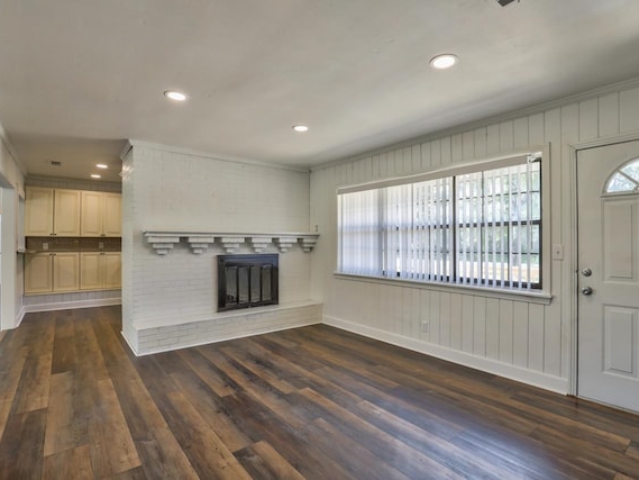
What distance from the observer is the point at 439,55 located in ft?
7.53

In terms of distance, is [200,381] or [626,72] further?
[200,381]

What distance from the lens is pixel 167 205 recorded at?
4.60 m

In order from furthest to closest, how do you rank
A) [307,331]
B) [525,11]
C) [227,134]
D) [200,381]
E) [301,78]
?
[307,331] > [227,134] > [200,381] > [301,78] > [525,11]

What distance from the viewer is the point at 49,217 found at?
21.7ft

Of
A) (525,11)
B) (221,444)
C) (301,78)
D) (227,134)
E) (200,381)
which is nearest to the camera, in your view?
(525,11)

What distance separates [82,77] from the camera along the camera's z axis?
104 inches

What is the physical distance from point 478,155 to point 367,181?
1584mm

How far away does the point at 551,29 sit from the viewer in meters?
2.00

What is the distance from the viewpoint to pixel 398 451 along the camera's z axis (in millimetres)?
2164

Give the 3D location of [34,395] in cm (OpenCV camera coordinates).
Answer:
(-238, 129, 299)

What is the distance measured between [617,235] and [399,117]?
2.07m

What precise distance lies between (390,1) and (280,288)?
4.33 metres

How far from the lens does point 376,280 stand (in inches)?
184

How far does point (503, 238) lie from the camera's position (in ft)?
10.9

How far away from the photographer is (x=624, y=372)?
8.68 ft

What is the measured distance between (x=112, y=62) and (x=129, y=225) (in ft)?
8.22

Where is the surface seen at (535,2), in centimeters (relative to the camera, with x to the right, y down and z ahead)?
(110, -121, 178)

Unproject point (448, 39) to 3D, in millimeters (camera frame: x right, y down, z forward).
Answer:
(785, -1212, 2118)

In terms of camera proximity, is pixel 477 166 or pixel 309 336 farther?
pixel 309 336

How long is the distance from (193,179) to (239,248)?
115 centimetres

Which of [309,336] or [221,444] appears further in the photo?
[309,336]

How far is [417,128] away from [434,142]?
0.32 meters
